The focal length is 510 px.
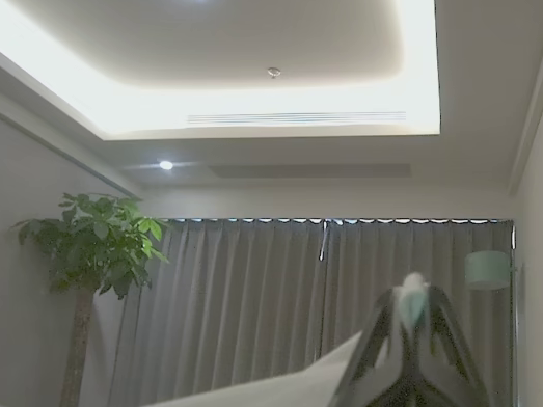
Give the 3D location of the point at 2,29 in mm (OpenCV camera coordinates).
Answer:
(-1295, -849, 3025)

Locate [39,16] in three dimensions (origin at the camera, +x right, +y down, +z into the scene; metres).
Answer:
(-1.099, -0.907, 2.962)

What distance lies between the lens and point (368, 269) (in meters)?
3.830

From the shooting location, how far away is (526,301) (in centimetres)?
284.3

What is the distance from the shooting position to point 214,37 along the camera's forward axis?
286.4cm

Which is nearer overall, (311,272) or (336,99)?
(336,99)

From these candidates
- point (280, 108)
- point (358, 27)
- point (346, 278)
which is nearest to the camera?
point (358, 27)

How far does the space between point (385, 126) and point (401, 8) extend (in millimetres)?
912

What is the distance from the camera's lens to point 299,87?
3.151 metres

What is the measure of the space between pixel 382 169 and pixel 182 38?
1617mm

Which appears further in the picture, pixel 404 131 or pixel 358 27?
pixel 404 131

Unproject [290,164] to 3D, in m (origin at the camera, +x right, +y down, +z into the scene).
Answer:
(0.147, -0.287, 3.975)

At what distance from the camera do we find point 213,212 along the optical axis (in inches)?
172.91

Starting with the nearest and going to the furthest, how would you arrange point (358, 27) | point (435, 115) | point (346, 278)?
1. point (358, 27)
2. point (435, 115)
3. point (346, 278)

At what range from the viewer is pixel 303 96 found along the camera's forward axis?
3.215 metres

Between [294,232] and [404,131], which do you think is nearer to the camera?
[404,131]

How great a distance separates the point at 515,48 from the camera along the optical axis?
2.271 m

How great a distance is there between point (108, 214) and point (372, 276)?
181.6 cm

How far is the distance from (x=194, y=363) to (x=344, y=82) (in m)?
2.361

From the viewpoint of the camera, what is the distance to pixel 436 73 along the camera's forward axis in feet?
8.634

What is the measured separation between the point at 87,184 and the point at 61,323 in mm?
967

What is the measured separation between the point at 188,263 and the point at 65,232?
103.2 cm

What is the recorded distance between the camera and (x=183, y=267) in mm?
4330
